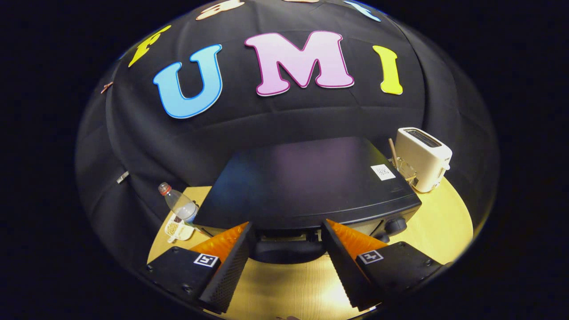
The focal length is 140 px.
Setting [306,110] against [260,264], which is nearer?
[260,264]

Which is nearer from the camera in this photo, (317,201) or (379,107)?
(317,201)

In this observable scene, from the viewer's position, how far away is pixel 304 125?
0.518 m

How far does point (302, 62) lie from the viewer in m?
0.368

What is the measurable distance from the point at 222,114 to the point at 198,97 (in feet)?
0.449

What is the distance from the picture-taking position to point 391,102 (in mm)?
456

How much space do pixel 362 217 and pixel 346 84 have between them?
510 mm

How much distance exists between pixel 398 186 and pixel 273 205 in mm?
170

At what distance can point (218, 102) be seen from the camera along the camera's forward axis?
1.430 feet

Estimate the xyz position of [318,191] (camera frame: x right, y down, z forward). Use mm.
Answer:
(39, 43, 177)

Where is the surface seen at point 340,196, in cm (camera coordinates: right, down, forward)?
(6.3, 4.8, 16.1)

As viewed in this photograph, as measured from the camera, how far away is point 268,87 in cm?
42.3

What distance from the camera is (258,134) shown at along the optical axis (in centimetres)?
52.7

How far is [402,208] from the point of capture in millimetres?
118

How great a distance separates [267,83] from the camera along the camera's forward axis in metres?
0.413

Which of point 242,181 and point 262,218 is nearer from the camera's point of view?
point 262,218

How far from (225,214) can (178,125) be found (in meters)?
0.552
